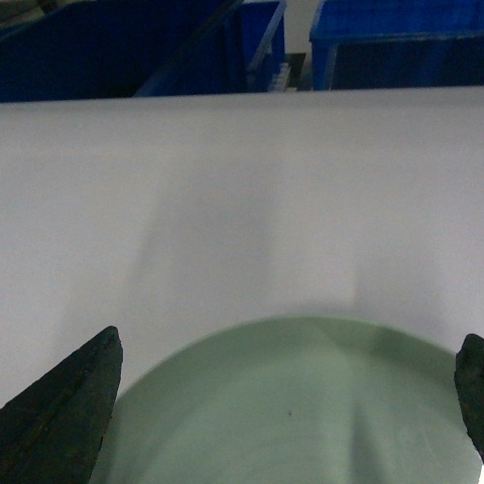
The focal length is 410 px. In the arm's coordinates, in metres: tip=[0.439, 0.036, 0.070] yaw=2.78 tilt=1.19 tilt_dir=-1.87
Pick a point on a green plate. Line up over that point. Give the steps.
Green plate: at (295, 402)
Spot straight below the gripper: (302, 423)
Offset right in the image ≈ -0.003 m
Offset up in the image ≈ 0.007 m
Image right, in the arm's axes = (cos(yaw), sin(yaw)) = (cos(2.78), sin(2.78)) = (-0.935, 0.354)
Image up, in the arm's axes = (-sin(yaw), cos(yaw)) = (-0.354, -0.935)
Move = offset right * image right + offset up * image up = -0.003 * (-0.935, 0.354) + 0.007 * (-0.354, -0.935) = (0.000, -0.008) m
New position = tip + move = (0.439, 0.036) + (0.000, -0.008) = (0.439, 0.028) m
Length of the move = sqrt(0.000^2 + (-0.008)^2) = 0.008 m
Already lined up (within 0.02 m)? 0.008 < 0.02, so yes
